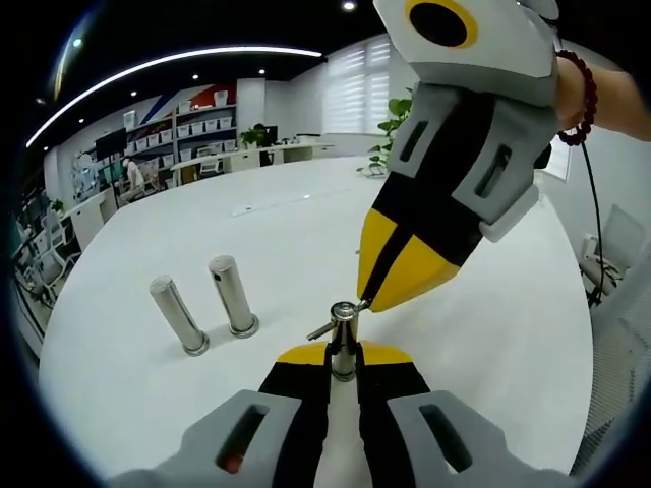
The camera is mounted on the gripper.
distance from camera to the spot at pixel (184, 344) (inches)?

4.8

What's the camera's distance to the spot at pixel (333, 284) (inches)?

8.4

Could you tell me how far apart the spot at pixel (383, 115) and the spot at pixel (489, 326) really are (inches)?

126.1

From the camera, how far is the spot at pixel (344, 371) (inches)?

4.7

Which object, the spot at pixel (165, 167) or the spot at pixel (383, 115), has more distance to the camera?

spot at pixel (165, 167)

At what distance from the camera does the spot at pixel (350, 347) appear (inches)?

4.3

